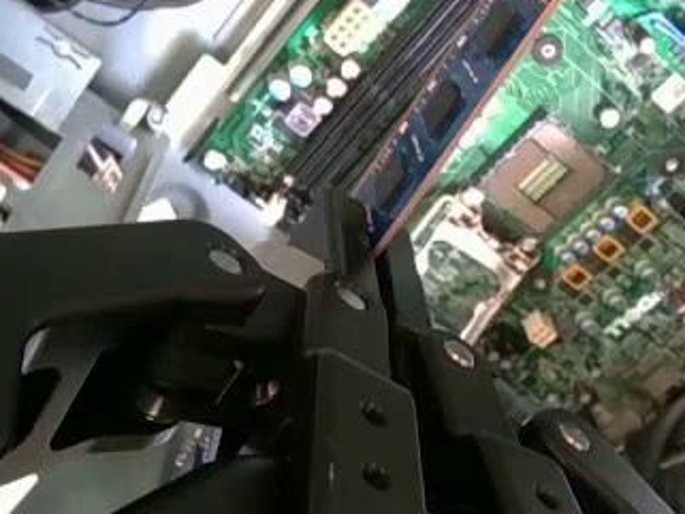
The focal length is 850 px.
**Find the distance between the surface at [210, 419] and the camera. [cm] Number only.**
11.0

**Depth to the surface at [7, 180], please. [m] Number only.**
0.195

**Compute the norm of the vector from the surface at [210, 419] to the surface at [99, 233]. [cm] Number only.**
2.8

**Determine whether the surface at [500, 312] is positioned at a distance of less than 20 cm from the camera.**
No

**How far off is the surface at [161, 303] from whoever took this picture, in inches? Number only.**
3.8

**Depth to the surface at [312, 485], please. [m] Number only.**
0.078

